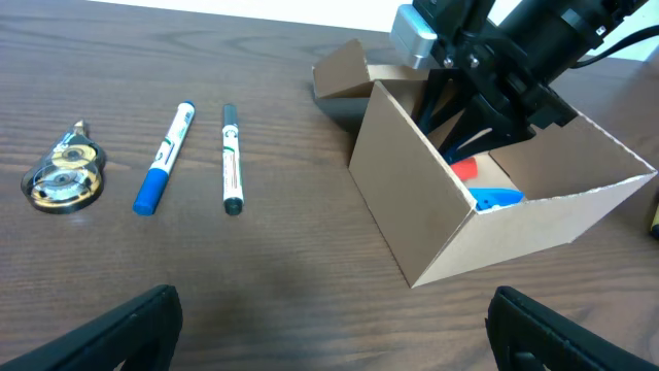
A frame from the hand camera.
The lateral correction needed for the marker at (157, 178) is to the left.
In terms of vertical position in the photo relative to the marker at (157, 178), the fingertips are further down.
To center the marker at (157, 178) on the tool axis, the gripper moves 13.9 cm left and 3.9 cm down.
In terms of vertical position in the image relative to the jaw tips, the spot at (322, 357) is further down.
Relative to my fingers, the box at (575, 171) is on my right.
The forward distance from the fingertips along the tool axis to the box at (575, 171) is 21.7 cm.
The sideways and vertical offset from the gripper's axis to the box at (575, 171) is 23.0 cm right and 5.3 cm down.
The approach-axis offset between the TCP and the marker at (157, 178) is 17.0 cm.
